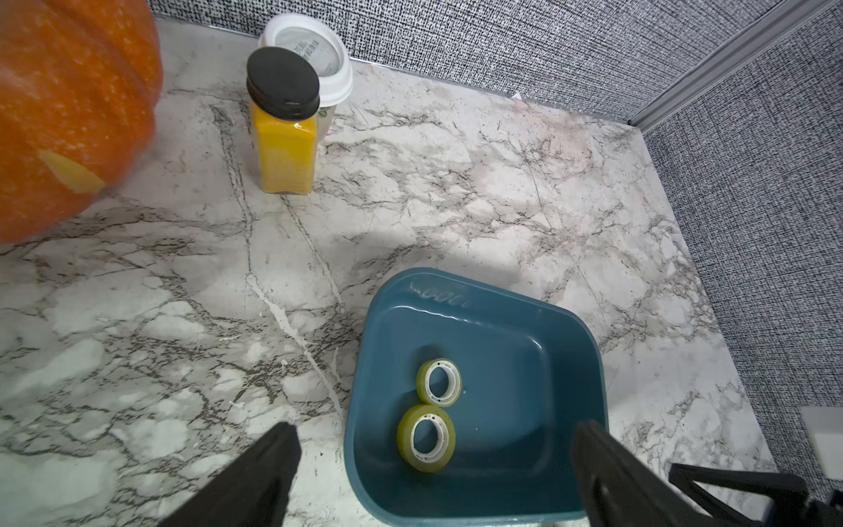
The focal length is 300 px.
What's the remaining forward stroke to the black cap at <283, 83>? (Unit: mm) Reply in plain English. For the fingertips to be even with the black cap at <283, 83>, the arm must advance 148 millimetres.
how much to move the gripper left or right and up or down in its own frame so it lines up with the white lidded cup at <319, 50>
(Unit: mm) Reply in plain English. The in-plane displacement from the gripper axis to the white lidded cup at <319, 50> amounts to 90 millimetres left and 128 millimetres up.
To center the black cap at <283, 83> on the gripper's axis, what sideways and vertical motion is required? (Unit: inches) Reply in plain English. In the gripper's frame, pointing the fingers straight at the black cap at <283, 83> calls for a shift of 3.6 inches left and 4.0 inches up.
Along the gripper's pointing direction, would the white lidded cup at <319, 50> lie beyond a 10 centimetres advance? yep
